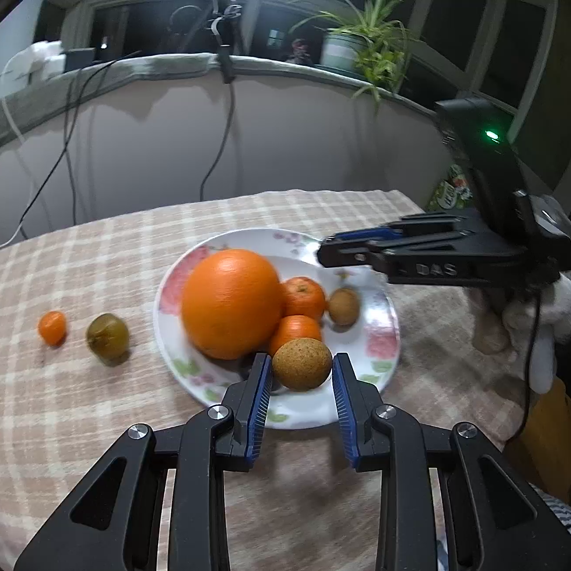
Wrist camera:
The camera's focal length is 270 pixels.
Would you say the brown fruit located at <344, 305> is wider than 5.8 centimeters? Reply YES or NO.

NO

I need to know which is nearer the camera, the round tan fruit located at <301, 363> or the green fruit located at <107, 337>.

the round tan fruit

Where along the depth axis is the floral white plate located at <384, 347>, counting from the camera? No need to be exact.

approx. 19 centimeters

